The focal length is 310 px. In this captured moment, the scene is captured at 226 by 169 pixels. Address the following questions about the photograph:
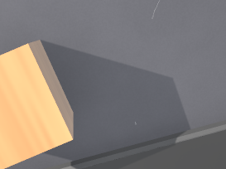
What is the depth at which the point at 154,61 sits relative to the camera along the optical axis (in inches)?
5.74

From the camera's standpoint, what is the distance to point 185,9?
14.3 cm

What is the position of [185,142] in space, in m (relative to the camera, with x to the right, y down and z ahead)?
(0.035, 0.028, 0.146)

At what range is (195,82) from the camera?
5.91 inches

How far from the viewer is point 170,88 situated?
149 mm

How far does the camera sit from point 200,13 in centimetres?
14.4

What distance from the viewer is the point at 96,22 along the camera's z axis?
0.457 ft

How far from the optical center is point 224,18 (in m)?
0.146

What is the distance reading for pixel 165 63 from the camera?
0.481 feet

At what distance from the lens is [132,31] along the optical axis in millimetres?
142

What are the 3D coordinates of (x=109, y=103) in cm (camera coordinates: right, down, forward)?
(-0.2, 0.9, 14.7)
